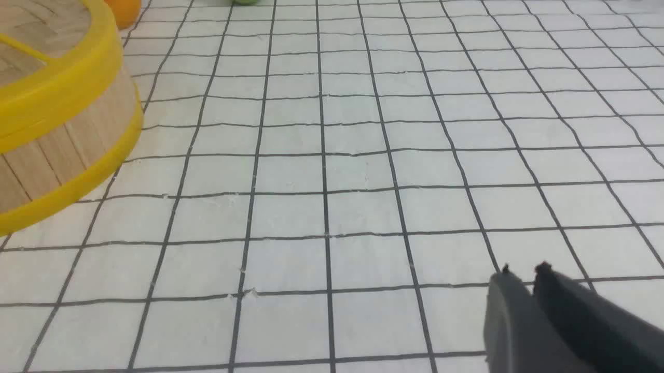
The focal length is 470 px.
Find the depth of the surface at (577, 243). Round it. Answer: Roughly 28 cm from the viewpoint.
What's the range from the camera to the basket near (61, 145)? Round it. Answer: I'd say 29 cm.
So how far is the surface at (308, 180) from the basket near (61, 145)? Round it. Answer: Roughly 16 cm.
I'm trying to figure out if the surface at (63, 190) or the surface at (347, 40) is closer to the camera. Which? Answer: the surface at (63, 190)
